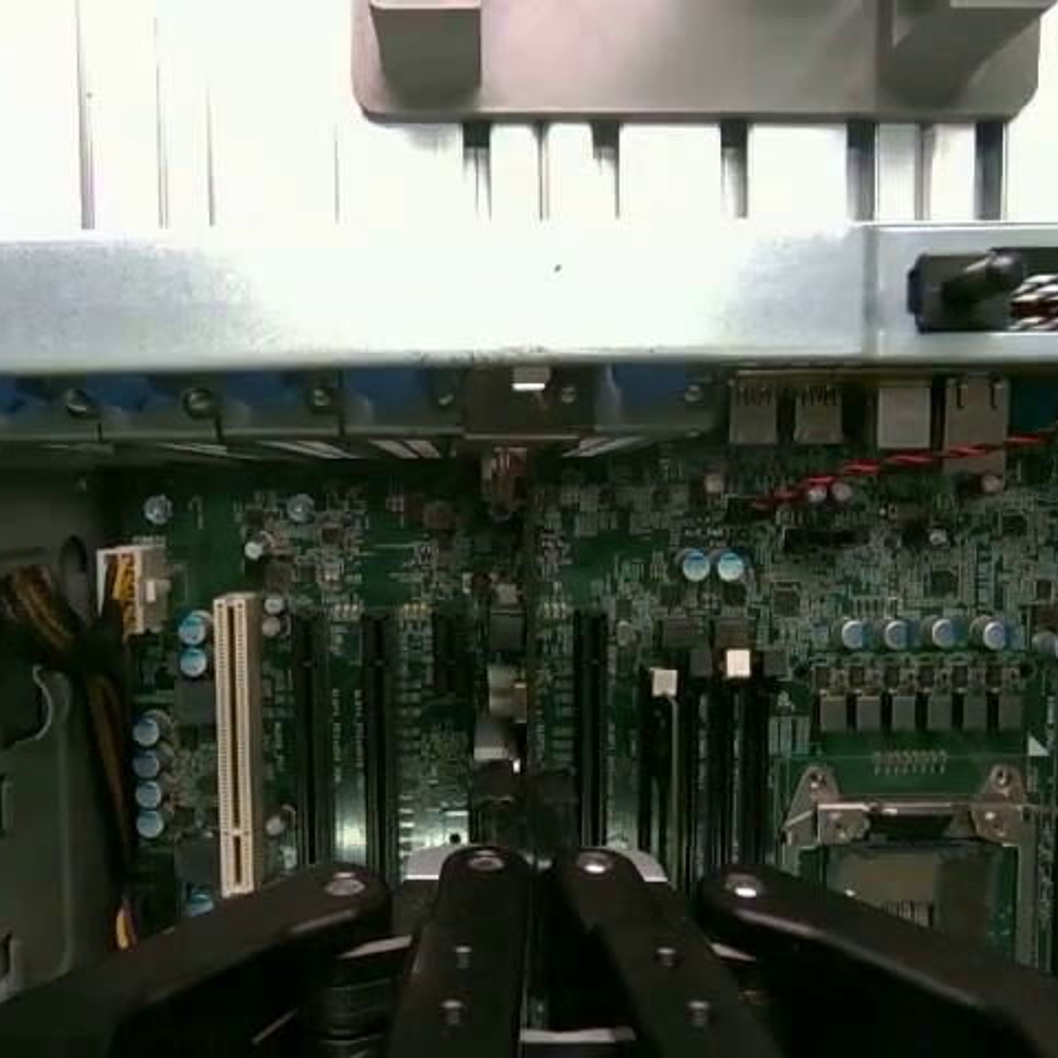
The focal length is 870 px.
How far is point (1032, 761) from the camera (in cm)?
25.3
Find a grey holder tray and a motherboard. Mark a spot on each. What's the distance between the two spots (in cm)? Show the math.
Grey holder tray: at (433, 60), depth ≈ 24.4 cm
Motherboard: at (721, 649), depth ≈ 24.6 cm
Difference across the image ≈ 18.6 cm
Depth difference = 24.6 − 24.4 = 0.2 cm
Distance = √(difference across the image² + depth difference²) = √(18.6² + 0.2²) = 18.6 cm
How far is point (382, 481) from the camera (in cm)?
25.1
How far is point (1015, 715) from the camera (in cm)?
24.7
